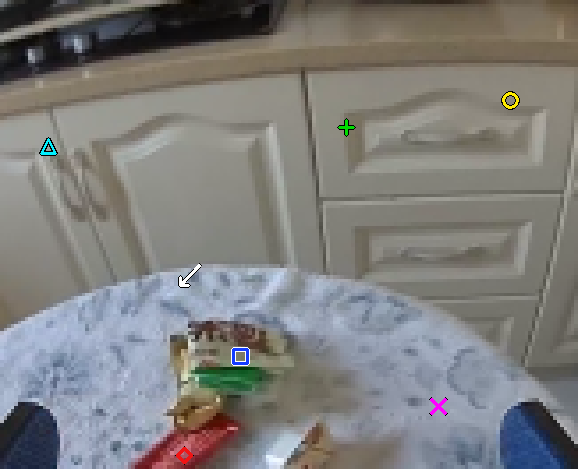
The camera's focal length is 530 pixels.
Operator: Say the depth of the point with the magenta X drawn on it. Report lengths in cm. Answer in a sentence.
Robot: The depth of the point with the magenta X drawn on it is 31.5 cm.
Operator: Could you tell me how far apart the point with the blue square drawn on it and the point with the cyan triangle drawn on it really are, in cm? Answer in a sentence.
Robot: The segment joining the point with the blue square drawn on it and the point with the cyan triangle drawn on it has a length of 62.4 cm.
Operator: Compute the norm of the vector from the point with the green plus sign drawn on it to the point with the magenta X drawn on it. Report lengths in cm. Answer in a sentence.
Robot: As the crow flies, the point with the green plus sign drawn on it to the point with the magenta X drawn on it is 49.6 cm.
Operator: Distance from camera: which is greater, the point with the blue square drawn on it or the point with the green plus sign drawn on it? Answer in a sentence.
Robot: Out of the point with the blue square drawn on it and the point with the green plus sign drawn on it, the one further from the camera is the point with the green plus sign drawn on it.
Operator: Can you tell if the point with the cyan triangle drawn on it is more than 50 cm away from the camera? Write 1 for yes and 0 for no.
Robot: 1
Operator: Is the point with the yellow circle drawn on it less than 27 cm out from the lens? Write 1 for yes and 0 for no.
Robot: 0
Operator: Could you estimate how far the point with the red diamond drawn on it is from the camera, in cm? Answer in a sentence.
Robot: The camera sees the point with the red diamond drawn on it at a depth of 30.0 cm.
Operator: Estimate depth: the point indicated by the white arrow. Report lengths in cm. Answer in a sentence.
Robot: Measured from the camera, the point indicated by the white arrow is 43.9 cm away.
